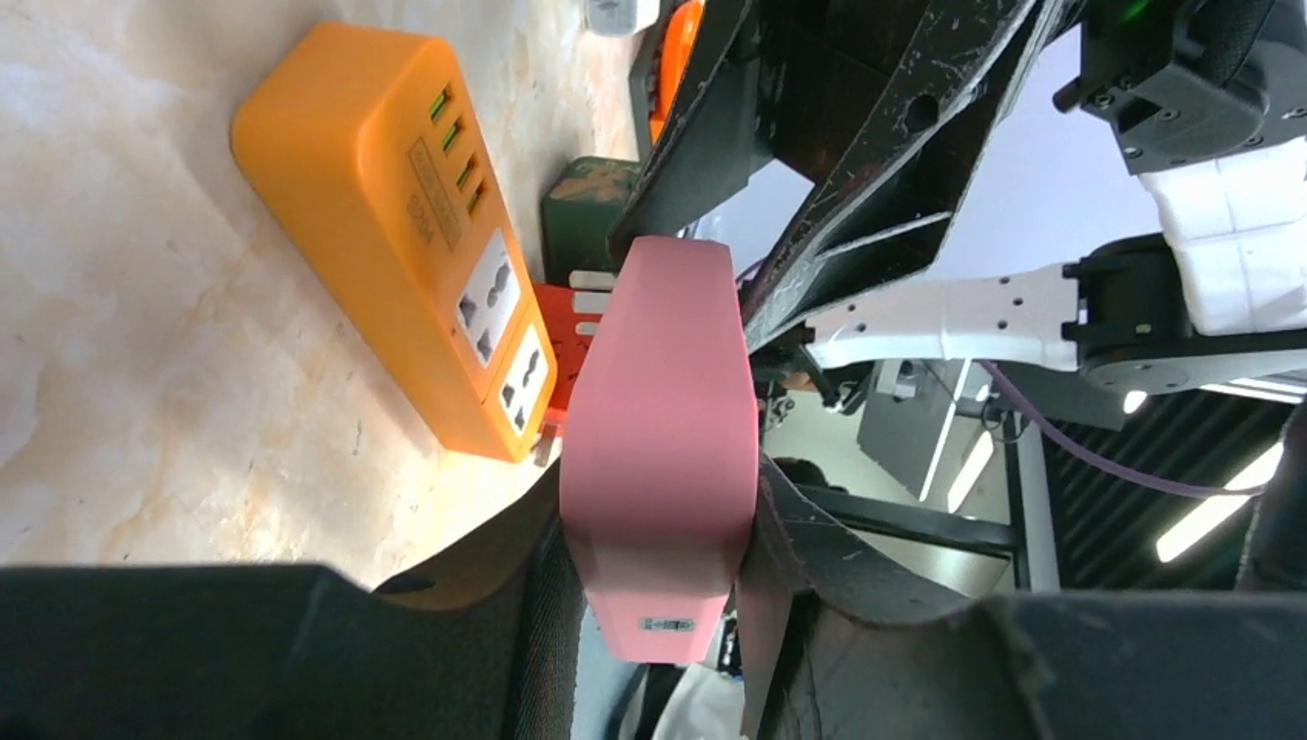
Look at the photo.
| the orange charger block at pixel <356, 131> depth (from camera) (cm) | 14 |
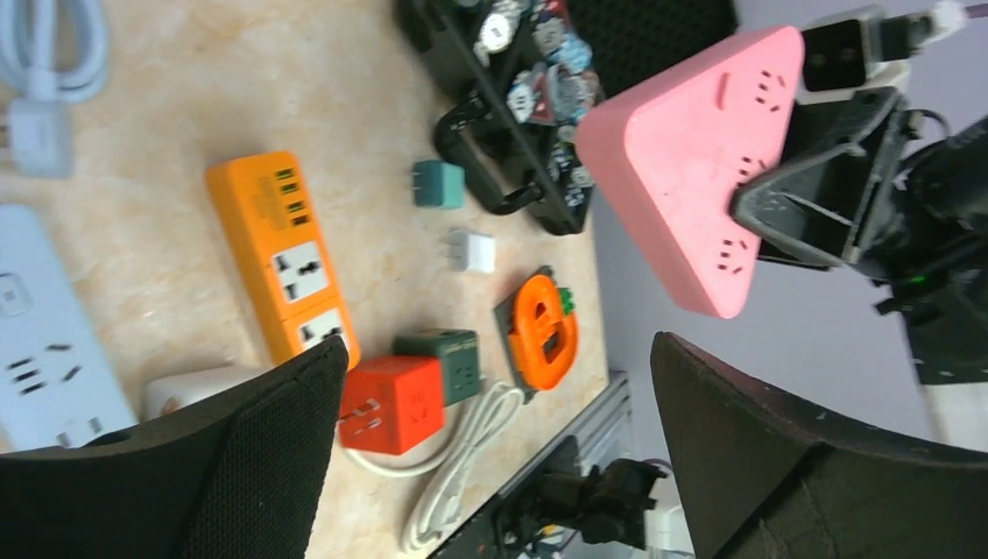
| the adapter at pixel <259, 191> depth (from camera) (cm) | 31 |
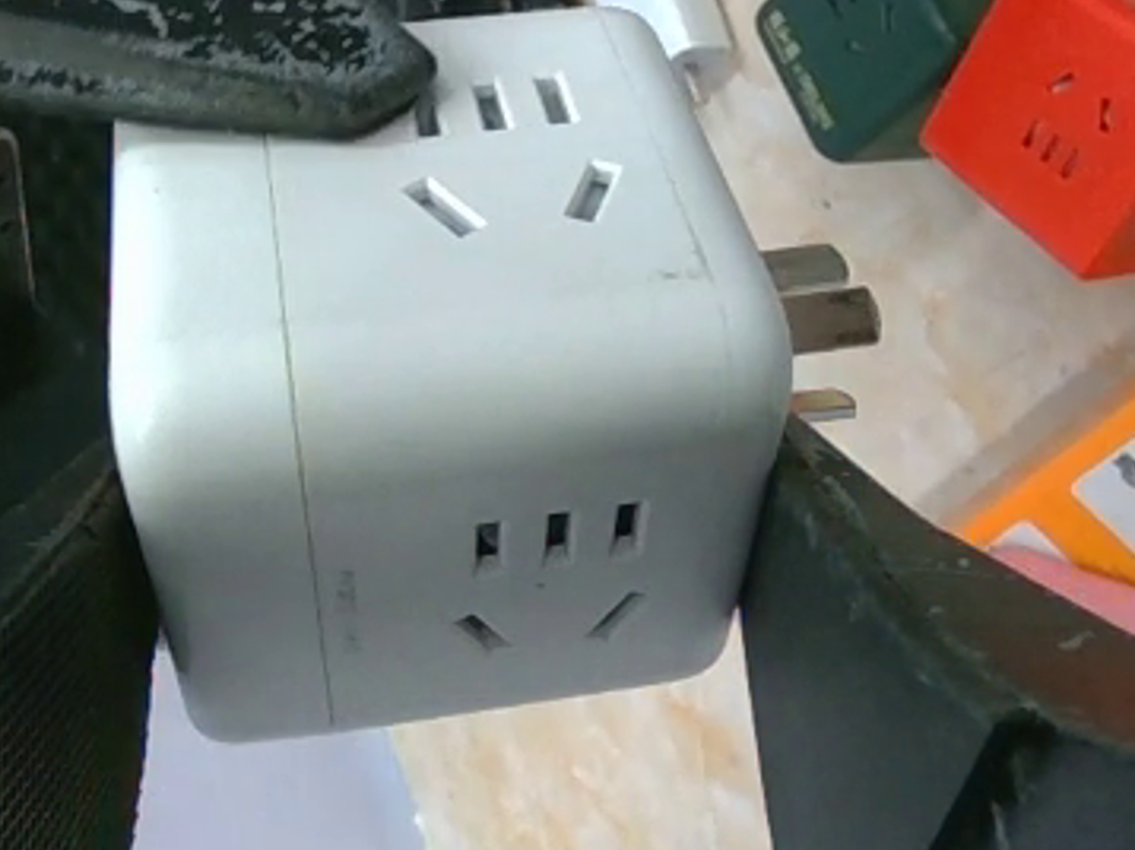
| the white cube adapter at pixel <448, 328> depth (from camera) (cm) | 11 |
